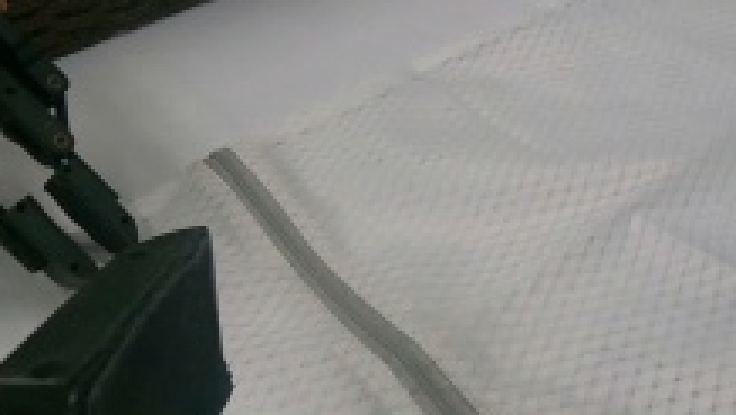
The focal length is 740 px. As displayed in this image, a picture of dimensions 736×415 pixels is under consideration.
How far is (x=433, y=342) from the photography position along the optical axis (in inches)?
9.84

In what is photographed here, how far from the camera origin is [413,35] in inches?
15.58

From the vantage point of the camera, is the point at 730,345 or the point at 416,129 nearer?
the point at 730,345

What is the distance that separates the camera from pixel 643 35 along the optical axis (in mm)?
375

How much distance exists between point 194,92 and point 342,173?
0.340 ft

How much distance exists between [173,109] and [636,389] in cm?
25.0

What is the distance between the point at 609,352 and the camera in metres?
0.24

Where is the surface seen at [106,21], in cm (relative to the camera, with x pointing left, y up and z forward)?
(14.0, 10.0, 40.9)

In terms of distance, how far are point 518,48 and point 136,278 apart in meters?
0.32

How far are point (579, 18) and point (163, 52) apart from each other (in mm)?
224

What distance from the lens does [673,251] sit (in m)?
0.27

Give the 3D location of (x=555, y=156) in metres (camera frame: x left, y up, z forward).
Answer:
(-0.081, 0.022, 0.314)

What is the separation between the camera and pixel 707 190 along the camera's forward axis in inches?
11.40

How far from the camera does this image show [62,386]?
0.06 m

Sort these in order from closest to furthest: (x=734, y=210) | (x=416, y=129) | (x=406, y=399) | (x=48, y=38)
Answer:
1. (x=406, y=399)
2. (x=734, y=210)
3. (x=416, y=129)
4. (x=48, y=38)

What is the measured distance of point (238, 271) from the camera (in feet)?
0.93

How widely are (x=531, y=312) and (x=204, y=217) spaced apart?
0.14m

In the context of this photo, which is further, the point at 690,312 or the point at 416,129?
the point at 416,129

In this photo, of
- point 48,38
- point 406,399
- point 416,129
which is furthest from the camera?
point 48,38

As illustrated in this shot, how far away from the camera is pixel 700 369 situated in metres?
0.23

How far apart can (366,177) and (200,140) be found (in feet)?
0.28

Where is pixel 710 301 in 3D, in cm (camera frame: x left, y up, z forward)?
(-12.1, -3.3, 24.9)

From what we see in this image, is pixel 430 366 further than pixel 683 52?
No
